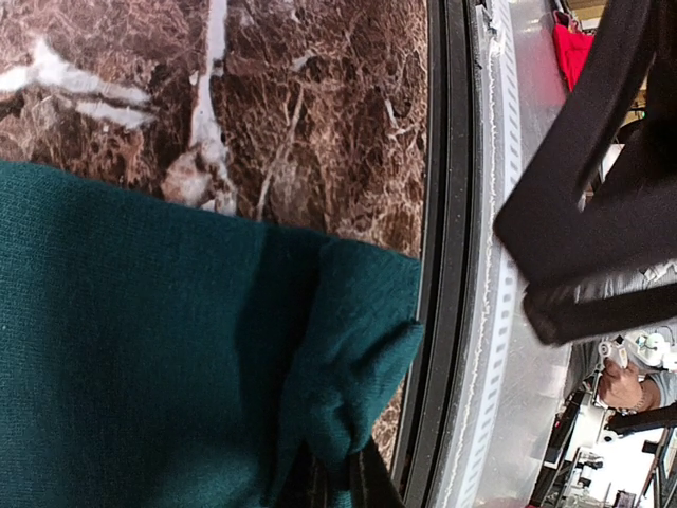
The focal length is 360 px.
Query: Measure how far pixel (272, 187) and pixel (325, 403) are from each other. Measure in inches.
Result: Approx. 2.2 inches
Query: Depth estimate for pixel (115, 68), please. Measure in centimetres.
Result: Approx. 6.2 centimetres
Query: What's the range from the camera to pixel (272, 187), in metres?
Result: Approx. 0.093 metres
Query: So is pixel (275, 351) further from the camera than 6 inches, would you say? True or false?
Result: False
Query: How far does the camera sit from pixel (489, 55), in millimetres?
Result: Approx. 187 millimetres
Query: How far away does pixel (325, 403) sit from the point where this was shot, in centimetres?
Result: Approx. 7.2 centimetres
